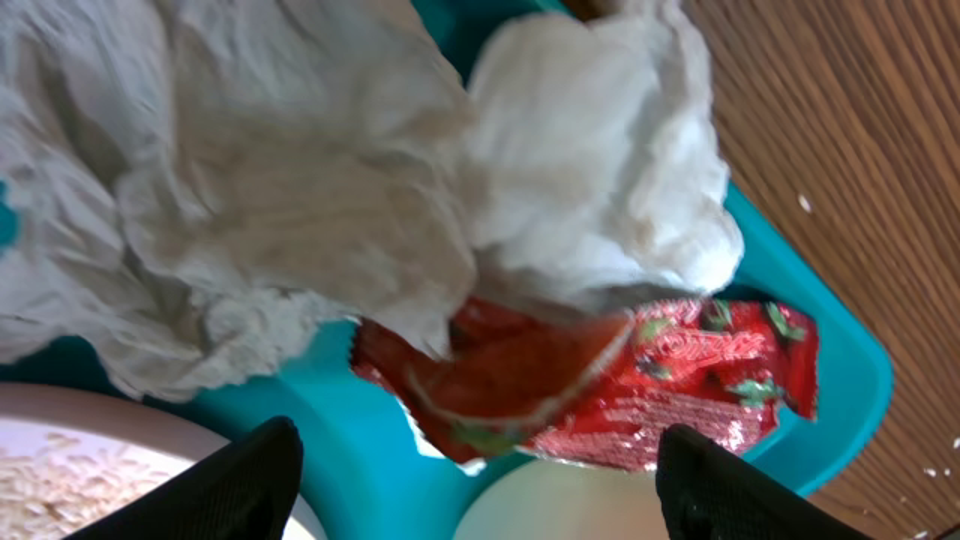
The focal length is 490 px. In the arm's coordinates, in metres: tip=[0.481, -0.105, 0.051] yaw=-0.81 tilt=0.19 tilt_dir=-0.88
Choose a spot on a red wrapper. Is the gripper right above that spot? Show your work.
Red wrapper: at (558, 392)
Where the gripper would land: (466, 402)
Gap right in the image ≈ 0.022 m
Gap up in the image ≈ -0.002 m
Image right, in the arm's axes = (cos(yaw), sin(yaw)) = (cos(-0.81), sin(-0.81)) = (0.689, -0.724)
Image up, in the arm's axes = (-sin(yaw), cos(yaw)) = (0.724, 0.689)
Move = gap right * image right + gap up * image up = 0.022 * (0.689, -0.724) + (-0.002) * (0.724, 0.689) = (0.014, -0.017) m
New position = tip + move = (0.481, -0.105) + (0.014, -0.017) = (0.495, -0.122) m
Length of the move = sqrt(0.014^2 + (-0.017)^2) = 0.022 m
Lined up (within 0.02 m)? 0.022 >= 0.02, so no
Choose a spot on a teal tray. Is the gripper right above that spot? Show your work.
Teal tray: at (384, 494)
Where the gripper would land: (466, 402)
Gap right in the image ≈ -0.023 m
Gap up in the image ≈ -0.075 m
Image right, in the arm's axes = (cos(yaw), sin(yaw)) = (cos(-0.81), sin(-0.81)) = (0.689, -0.724)
Image up, in the arm's axes = (-sin(yaw), cos(yaw)) = (0.724, 0.689)
Move = gap right * image right + gap up * image up = -0.023 * (0.689, -0.724) + (-0.075) * (0.724, 0.689) = (-0.070, -0.035) m
New position = tip + move = (0.481, -0.105) + (-0.070, -0.035) = (0.411, -0.140) m
Length of the move = sqrt((-0.070)^2 + (-0.035)^2) = 0.078 m
Lined up (within 0.02 m)? 0.078 >= 0.02, so no
